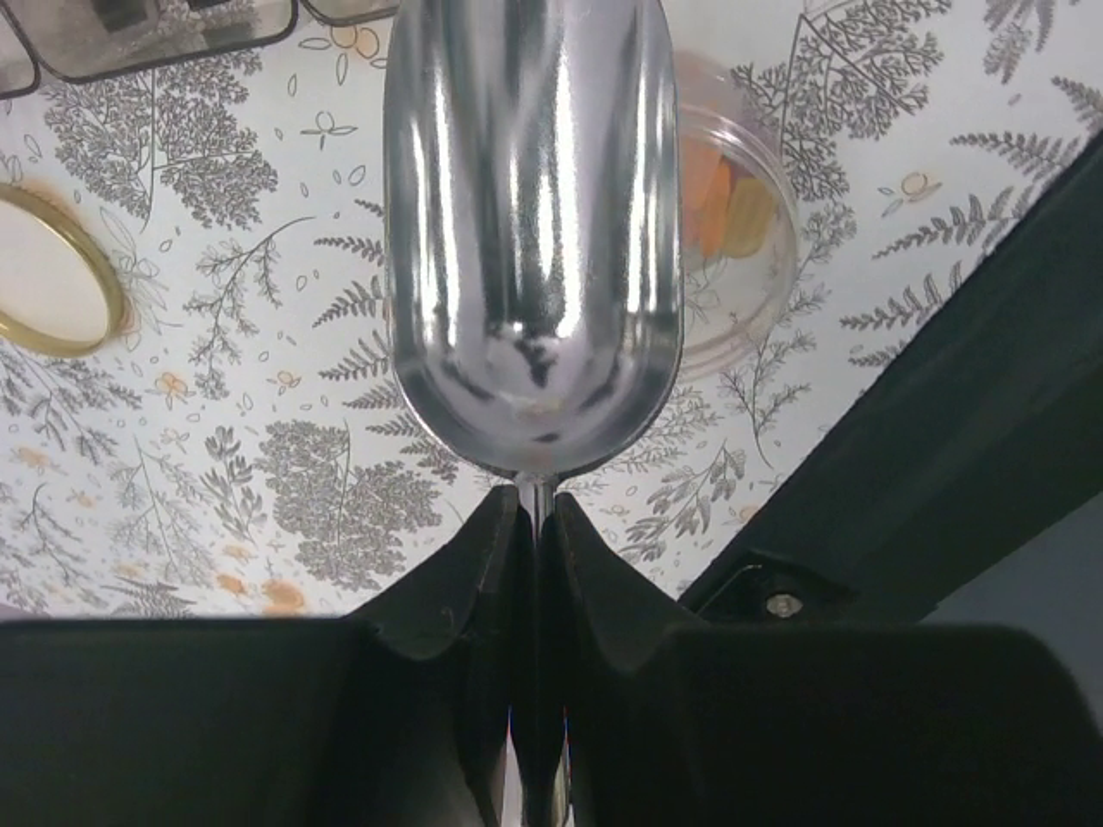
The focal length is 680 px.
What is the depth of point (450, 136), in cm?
12.5
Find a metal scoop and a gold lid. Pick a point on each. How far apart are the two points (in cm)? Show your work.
Metal scoop: at (535, 254), depth ~ 12.5 cm
Gold lid: at (66, 231), depth ~ 28.2 cm
Gap in the image plane ~ 20.4 cm
Depth gap = 28.2 - 12.5 = 15.7 cm
Distance = sqrt(gap in the image plane**2 + depth gap**2) = sqrt(20.4**2 + 15.7**2) = 25.7 cm
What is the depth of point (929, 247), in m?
0.236
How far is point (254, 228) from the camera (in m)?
0.273
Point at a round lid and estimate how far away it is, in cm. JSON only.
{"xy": [59, 285], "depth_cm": 30.5}
